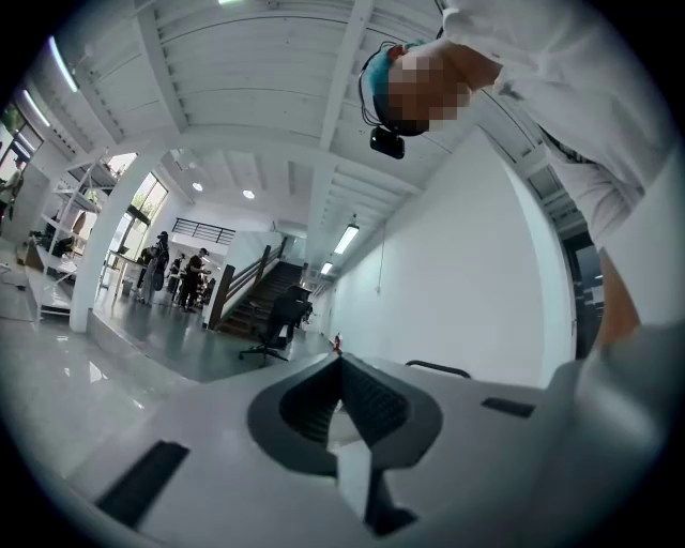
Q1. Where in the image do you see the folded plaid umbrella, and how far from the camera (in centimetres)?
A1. I can't see the folded plaid umbrella here.

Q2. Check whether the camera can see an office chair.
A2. Yes.

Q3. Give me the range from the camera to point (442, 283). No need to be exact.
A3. Approximately 122cm.

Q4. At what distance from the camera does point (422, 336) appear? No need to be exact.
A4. Approximately 128cm.

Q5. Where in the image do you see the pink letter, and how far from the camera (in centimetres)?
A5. This photo doesn't show any pink letter.

